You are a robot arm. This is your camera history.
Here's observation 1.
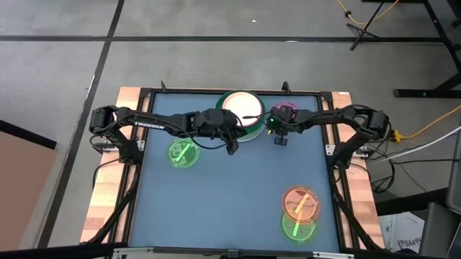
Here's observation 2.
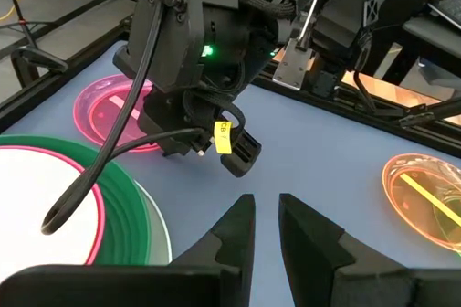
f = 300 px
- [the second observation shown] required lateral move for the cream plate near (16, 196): left
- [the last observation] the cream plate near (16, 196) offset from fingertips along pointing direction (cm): 14.7
